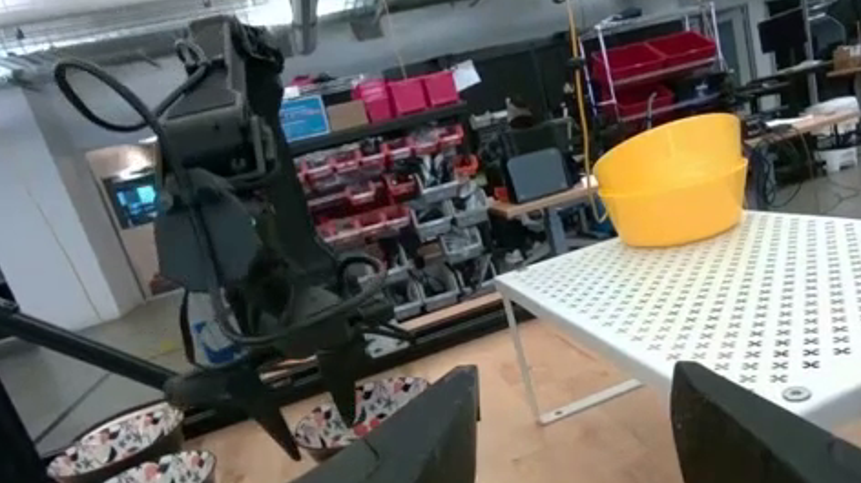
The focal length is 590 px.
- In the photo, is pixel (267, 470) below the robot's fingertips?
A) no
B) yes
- B
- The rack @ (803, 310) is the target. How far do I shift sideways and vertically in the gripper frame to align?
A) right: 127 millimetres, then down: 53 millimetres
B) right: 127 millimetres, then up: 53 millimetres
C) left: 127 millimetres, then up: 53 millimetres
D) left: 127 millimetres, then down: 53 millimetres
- A
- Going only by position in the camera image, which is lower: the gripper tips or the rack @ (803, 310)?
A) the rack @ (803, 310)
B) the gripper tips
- B
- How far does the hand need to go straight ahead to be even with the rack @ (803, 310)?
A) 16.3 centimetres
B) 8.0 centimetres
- A
